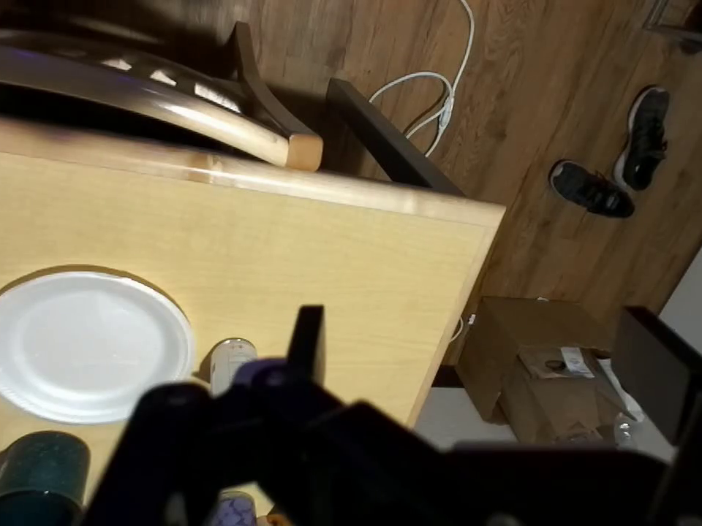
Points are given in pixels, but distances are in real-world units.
The segment joining pixel (610, 167) and pixel (442, 429) has a length of 99 centimetres.
Pixel (610, 167) is at a depth of 168 centimetres.
The distance between the lens and pixel (442, 429) is 170 centimetres.
From the lens, pixel (22, 188) is about 52 centimetres away.
